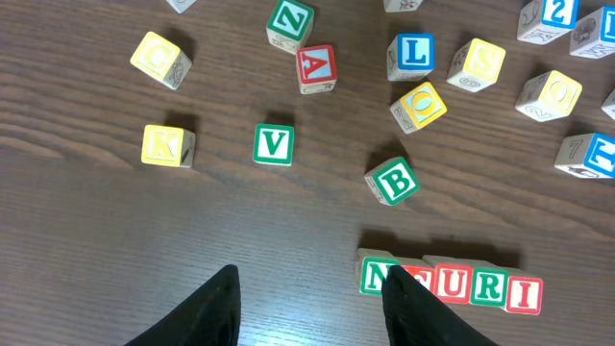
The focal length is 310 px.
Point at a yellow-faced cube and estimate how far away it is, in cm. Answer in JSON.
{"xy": [167, 150], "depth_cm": 24.1}
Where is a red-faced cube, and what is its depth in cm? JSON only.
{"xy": [317, 71], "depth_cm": 24.7}
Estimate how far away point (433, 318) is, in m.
0.062
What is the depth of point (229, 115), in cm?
27.4
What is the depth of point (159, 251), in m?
0.269
